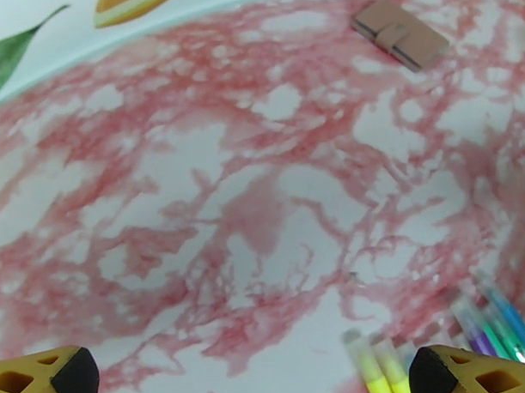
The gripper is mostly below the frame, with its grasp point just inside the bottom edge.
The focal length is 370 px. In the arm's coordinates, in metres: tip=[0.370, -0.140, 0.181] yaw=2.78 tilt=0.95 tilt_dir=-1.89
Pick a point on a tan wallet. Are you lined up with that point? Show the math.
Tan wallet: pixel (398, 34)
Spot straight below the gripper: (268, 370)
Gap right in the picture ≈ 0.155 m
Gap up in the picture ≈ 0.331 m
Picture right, in the arm's axes = (cos(yaw), sin(yaw)) = (cos(2.78), sin(2.78)) = (-0.935, 0.354)
Picture up, in the arm's axes = (-sin(yaw), cos(yaw)) = (-0.354, -0.935)
Move = gap right · picture right + gap up · picture up = 0.155 · (-0.935, 0.354) + 0.331 · (-0.354, -0.935) = (-0.262, -0.255) m
New position = tip + move = (0.370, -0.140) + (-0.262, -0.255) = (0.108, -0.395) m
Length of the move = √((-0.262)² + (-0.255)²) = 0.366 m
Lined up (within 0.02 m)? 0.366 ≥ 0.02, so no
